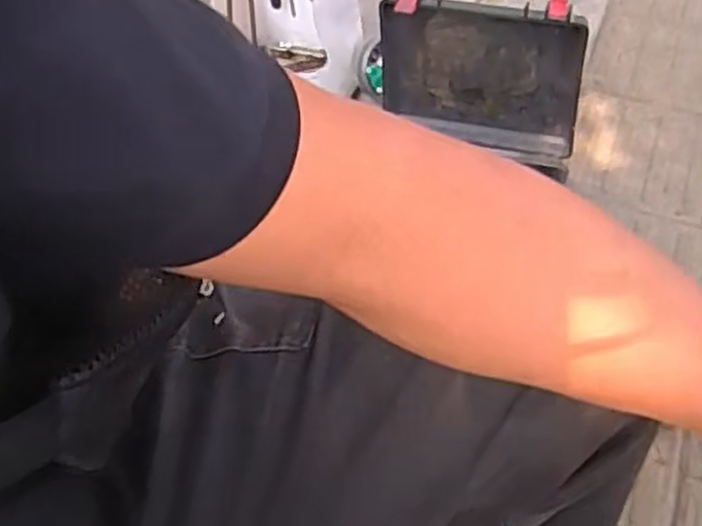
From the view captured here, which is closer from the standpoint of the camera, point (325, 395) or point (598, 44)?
point (325, 395)

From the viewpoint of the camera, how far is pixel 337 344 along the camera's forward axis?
0.463 meters

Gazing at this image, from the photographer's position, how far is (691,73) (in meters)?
1.268

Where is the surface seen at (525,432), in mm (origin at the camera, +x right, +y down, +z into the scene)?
(101, 96, 454)

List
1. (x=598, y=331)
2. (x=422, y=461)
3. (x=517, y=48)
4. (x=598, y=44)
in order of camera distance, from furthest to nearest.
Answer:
1. (x=598, y=44)
2. (x=517, y=48)
3. (x=422, y=461)
4. (x=598, y=331)

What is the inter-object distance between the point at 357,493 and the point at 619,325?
0.643ft

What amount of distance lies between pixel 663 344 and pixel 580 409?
0.148m

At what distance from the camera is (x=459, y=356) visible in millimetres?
336

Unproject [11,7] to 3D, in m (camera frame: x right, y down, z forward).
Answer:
(-0.088, -0.068, 0.213)

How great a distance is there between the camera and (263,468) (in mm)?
456

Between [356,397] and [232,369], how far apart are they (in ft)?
0.245

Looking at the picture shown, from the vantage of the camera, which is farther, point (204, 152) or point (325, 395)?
point (325, 395)

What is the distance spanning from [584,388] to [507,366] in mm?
34

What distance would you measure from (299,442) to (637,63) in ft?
3.598

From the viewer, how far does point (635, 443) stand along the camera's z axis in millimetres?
468

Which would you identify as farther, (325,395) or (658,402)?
(325,395)

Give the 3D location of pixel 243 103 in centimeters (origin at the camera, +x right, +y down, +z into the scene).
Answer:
(-3.5, -5.4, 26.4)

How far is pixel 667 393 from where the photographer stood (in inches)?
12.37

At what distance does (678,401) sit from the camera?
1.035ft

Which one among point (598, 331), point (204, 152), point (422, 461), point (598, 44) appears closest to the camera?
point (204, 152)

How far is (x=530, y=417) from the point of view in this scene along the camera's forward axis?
0.447 meters

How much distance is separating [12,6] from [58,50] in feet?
0.051

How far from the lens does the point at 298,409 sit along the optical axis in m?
0.462
